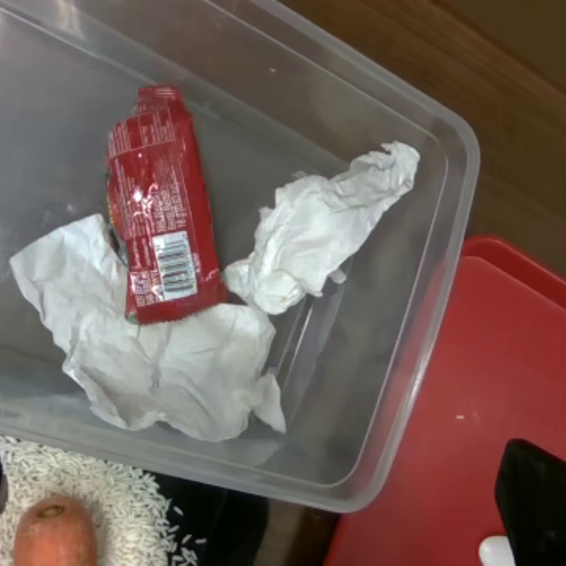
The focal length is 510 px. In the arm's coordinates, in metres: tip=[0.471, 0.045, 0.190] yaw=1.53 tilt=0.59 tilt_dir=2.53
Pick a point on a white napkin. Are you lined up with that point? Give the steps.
White napkin: pixel (170, 371)
Where the gripper would land: (136, 364)
Offset right in the image ≈ 0.018 m
Offset up in the image ≈ -0.004 m
Image right, in the arm's axes = (cos(yaw), sin(yaw)) = (cos(1.53), sin(1.53)) = (0.041, 0.999)
Image up, in the arm's axes = (-sin(yaw), cos(yaw)) = (-0.999, 0.041)
Move = offset right × image right + offset up × image up = 0.018 × (0.041, 0.999) + (-0.004) × (-0.999, 0.041) = (0.005, 0.018) m
New position = tip + move = (0.471, 0.045) + (0.005, 0.018) = (0.476, 0.063) m
Length of the move = √(0.005² + 0.018²) = 0.019 m
Lined up (within 0.02 m)? 0.019 < 0.02, so yes
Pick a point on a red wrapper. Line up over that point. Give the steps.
Red wrapper: pixel (156, 195)
Where the gripper would land: (136, 364)
Offset right in the image ≈ 0.007 m
Offset up in the image ≈ 0.082 m
Image right, in the arm's axes = (cos(yaw), sin(yaw)) = (cos(1.53), sin(1.53)) = (0.041, 0.999)
Image up, in the arm's axes = (-sin(yaw), cos(yaw)) = (-0.999, 0.041)
Move = offset right × image right + offset up × image up = 0.007 × (0.041, 0.999) + 0.082 × (-0.999, 0.041) = (-0.082, 0.010) m
New position = tip + move = (0.471, 0.045) + (-0.082, 0.010) = (0.389, 0.055) m
Length of the move = √((-0.082)² + 0.010²) = 0.083 m
Lined up already (within 0.02 m)? 0.083 ≥ 0.02, so no
